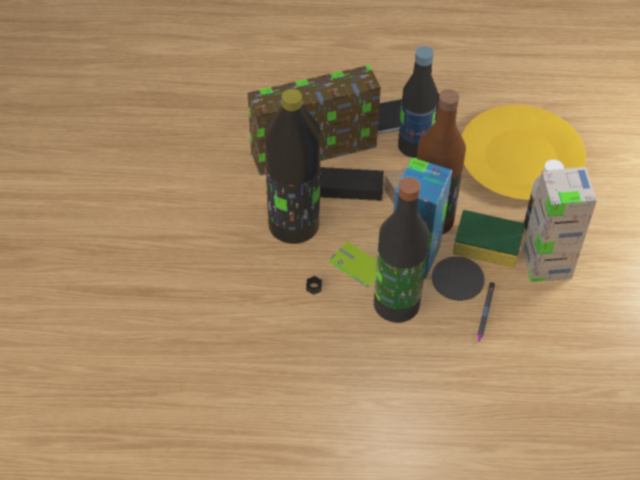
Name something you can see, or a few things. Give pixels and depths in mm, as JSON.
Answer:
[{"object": "plate", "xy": [518, 147], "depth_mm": 2074}]

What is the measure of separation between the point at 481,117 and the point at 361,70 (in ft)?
0.861

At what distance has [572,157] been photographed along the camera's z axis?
6.721 feet

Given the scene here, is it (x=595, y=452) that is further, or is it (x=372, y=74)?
(x=372, y=74)

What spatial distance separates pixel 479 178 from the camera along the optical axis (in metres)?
2.010

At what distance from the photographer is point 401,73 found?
2190 millimetres

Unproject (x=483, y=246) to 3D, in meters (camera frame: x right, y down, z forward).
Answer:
(0.269, 0.011, 1.894)

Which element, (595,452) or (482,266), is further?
(482,266)

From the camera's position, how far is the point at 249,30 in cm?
225.8

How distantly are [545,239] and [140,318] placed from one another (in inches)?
25.85

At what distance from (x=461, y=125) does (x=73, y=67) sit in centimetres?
74.3

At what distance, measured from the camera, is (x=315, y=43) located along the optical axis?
2237 millimetres

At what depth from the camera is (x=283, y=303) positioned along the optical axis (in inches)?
73.73

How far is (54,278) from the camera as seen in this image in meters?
1.899

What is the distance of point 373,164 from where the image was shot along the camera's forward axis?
2053 mm

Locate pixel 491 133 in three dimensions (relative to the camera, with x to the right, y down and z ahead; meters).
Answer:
(0.311, -0.193, 2.090)

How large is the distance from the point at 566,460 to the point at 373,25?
97.1 centimetres

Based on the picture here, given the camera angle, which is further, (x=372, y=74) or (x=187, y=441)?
(x=372, y=74)
